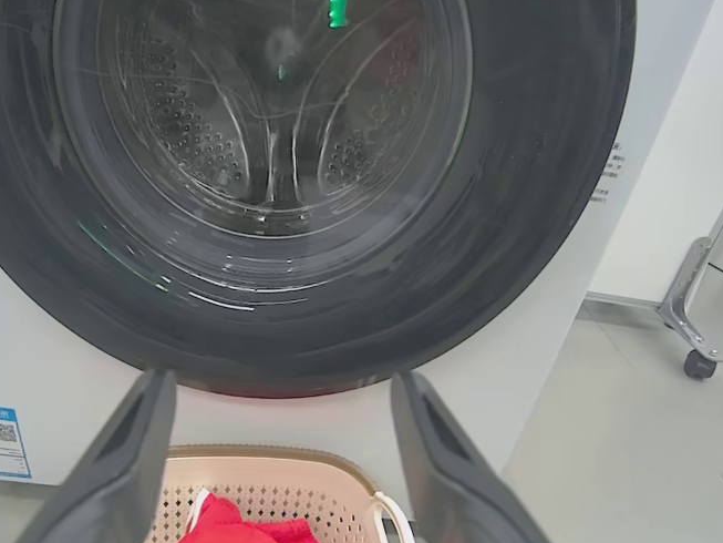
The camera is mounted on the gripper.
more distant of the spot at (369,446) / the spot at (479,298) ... The spot at (369,446).
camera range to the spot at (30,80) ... 34.3 centimetres.
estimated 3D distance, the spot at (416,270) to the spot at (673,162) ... 79.2 centimetres.
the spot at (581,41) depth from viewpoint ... 34.9 centimetres.
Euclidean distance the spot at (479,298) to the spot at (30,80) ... 34.0 centimetres.
